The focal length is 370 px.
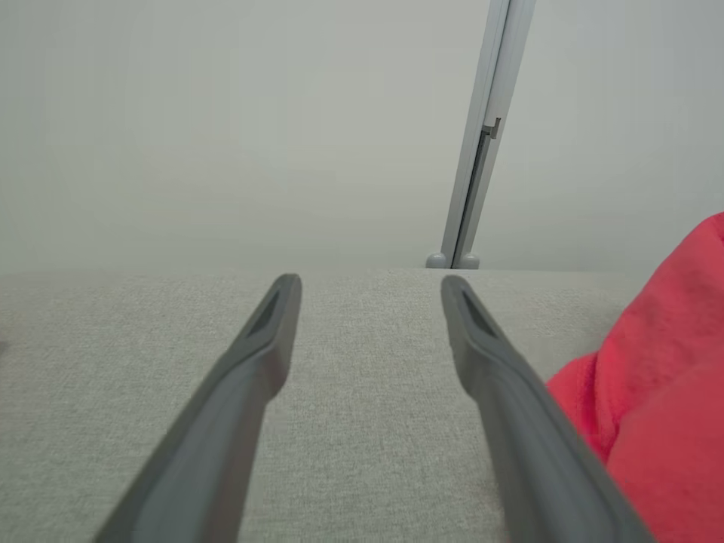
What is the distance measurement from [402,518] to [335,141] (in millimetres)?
548

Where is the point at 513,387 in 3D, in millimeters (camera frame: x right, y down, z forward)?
(29, 22, 68)

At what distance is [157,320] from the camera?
0.315m

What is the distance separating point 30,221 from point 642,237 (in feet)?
3.850

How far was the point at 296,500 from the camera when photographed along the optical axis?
190mm

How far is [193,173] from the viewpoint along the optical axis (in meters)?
0.624

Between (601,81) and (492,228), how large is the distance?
30.9cm

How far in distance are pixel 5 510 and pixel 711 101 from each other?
100.8cm

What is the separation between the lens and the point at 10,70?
52.8 centimetres

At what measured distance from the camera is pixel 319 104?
58.0 centimetres

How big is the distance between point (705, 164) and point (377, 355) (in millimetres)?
815

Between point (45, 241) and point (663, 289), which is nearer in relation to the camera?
point (663, 289)

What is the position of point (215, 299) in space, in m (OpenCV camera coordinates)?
(-0.133, 0.026, 0.345)

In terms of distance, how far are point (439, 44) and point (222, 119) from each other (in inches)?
13.99

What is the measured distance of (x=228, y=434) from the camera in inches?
2.54

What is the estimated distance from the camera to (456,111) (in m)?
0.597

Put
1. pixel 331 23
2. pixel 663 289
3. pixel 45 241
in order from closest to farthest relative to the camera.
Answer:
pixel 663 289
pixel 331 23
pixel 45 241

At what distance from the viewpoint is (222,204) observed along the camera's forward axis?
654mm

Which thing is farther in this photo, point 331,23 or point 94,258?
point 94,258

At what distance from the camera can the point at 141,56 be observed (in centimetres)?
53.3

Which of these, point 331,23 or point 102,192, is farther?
point 102,192

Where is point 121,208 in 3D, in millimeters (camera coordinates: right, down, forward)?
(-412, -108, 646)

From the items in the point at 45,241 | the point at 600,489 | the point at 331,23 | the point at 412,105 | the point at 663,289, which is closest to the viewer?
the point at 600,489
